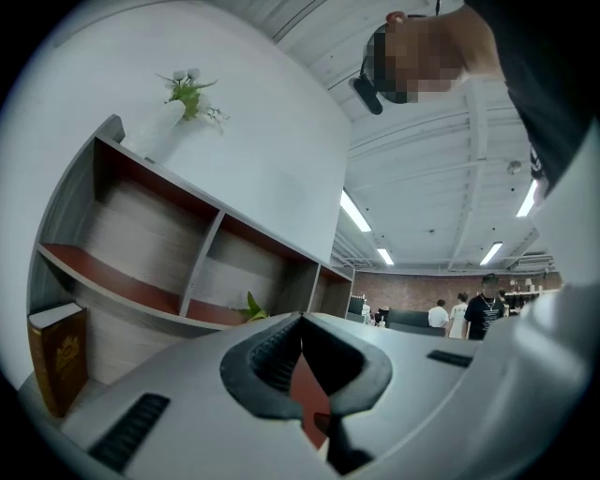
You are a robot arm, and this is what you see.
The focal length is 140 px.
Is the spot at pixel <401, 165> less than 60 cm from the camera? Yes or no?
No
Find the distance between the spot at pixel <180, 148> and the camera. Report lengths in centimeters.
27.2 cm
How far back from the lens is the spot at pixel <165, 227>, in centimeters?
25.4 cm
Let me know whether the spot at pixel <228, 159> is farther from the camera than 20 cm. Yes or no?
Yes
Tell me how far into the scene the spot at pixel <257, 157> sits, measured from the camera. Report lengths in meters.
0.438 m
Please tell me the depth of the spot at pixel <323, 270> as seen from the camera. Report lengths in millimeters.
500 mm
